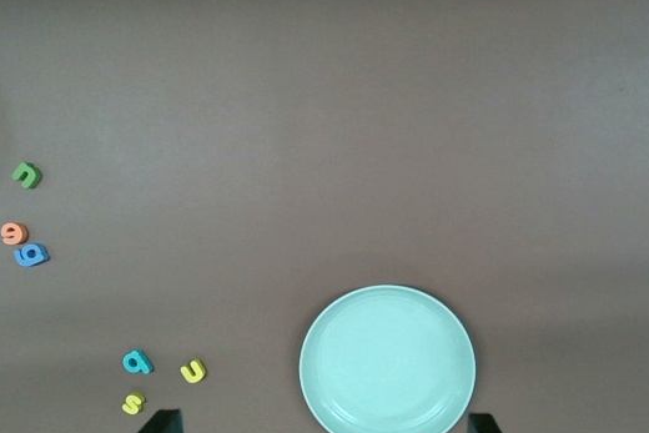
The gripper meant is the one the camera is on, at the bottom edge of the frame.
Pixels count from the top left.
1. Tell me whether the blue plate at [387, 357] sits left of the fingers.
No
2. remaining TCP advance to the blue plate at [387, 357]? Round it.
39 centimetres or so.
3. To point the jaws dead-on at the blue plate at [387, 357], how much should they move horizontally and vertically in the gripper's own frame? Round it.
Go 5 centimetres to the right and 11 centimetres down.
